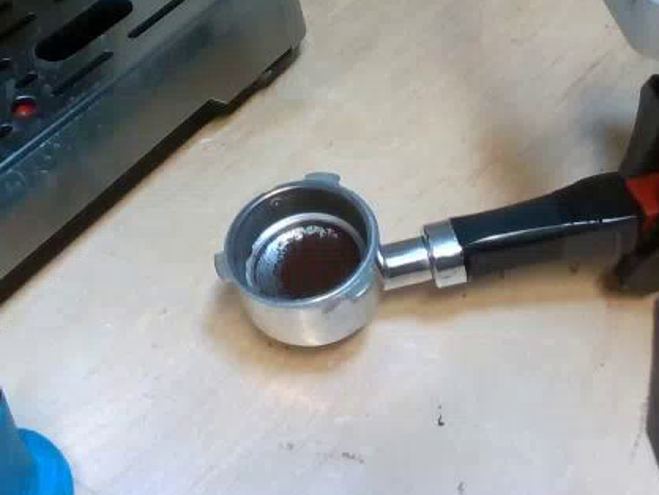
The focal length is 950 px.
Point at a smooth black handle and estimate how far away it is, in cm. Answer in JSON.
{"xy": [588, 216], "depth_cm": 37.2}
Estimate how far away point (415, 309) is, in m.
0.402
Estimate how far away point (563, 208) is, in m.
0.377
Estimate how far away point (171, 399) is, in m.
0.371
